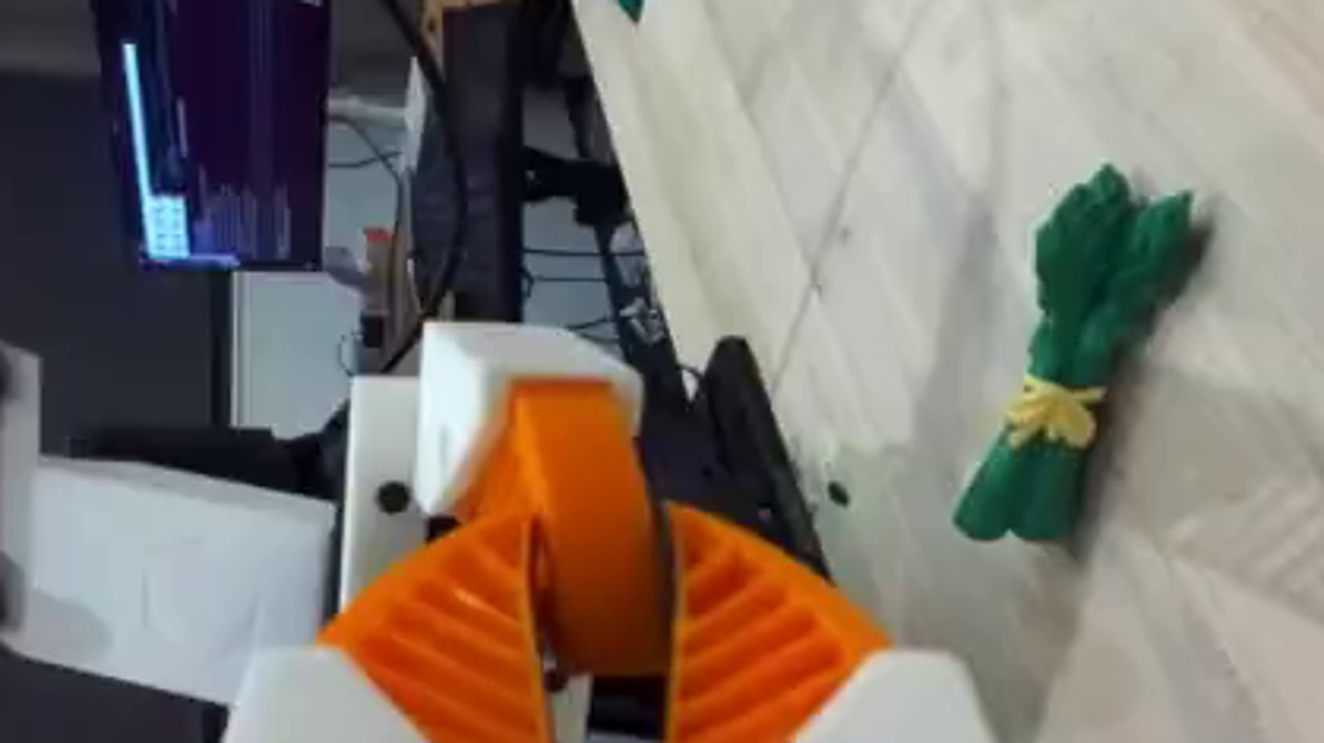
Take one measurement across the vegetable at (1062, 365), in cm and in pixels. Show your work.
Actual span ~ 9.7 cm
Edge pixels: (984, 538), (1140, 195)
Span in the image = sqrt((1140 - 984)**2 + (538 - 195)**2) = 377 px
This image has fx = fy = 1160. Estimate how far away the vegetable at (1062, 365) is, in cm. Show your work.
Distance = focal length * actual span / span in the image = 1160 * 9.7 / 377 = 29.8 cm
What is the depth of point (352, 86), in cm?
227.5
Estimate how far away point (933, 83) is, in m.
0.383
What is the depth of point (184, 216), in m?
1.919
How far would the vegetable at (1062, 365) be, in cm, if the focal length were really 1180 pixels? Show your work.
Distance = focal length * actual span / span in the image = 1180 * 9.7 / 377 = 30.4 cm
